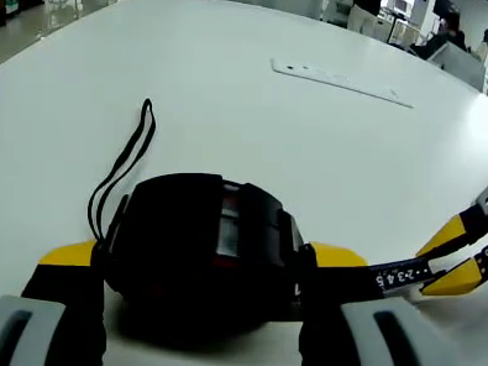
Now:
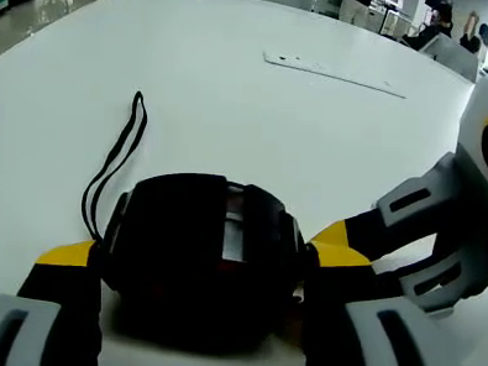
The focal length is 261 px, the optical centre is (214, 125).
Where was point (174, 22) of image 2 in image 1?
[183, 30]
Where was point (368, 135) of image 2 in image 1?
[374, 144]
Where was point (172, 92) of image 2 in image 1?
[180, 98]
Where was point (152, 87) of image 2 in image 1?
[161, 93]
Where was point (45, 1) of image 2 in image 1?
[55, 6]
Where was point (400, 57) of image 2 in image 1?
[408, 66]
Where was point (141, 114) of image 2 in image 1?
[150, 121]
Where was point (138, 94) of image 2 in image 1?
[147, 102]
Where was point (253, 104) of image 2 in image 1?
[260, 112]
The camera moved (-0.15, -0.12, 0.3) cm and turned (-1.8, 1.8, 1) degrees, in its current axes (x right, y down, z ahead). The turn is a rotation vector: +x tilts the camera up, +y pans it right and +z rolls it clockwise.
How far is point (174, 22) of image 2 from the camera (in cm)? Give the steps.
In image 1: (183, 30)
Lens distortion: too large to triangulate
Depth ~ 50.3 cm
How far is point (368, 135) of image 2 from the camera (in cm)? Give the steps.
In image 1: (374, 144)
Lens distortion: too large to triangulate
Depth ~ 28.3 cm
